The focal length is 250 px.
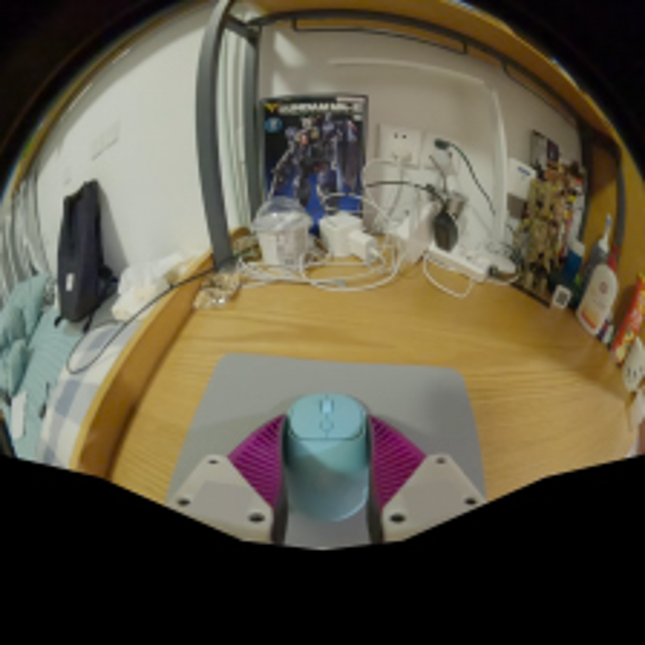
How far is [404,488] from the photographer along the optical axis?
0.077 metres

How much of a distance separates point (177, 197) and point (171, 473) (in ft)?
2.115

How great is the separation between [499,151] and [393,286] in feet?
1.248

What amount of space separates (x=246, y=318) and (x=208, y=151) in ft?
0.799

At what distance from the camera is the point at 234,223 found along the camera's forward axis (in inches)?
20.82

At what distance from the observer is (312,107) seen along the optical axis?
31.4 cm

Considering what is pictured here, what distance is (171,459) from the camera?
170mm

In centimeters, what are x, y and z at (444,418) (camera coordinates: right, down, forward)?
(11.3, 9.0, 20.2)

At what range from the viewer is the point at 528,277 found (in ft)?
1.222

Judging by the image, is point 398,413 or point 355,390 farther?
point 355,390

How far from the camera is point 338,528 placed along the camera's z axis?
0.446 ft

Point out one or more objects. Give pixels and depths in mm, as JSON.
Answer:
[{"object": "boxed model kit", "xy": [315, 151], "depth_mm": 372}, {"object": "wooden desk", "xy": [433, 346], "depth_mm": 274}]

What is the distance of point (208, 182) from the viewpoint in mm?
291

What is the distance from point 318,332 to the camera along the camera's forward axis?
294 millimetres

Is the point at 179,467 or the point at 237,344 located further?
the point at 237,344

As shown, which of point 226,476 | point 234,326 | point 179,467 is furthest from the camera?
point 234,326

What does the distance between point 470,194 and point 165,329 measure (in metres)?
0.630

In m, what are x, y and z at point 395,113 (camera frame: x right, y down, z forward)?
(0.146, -0.418, 0.356)
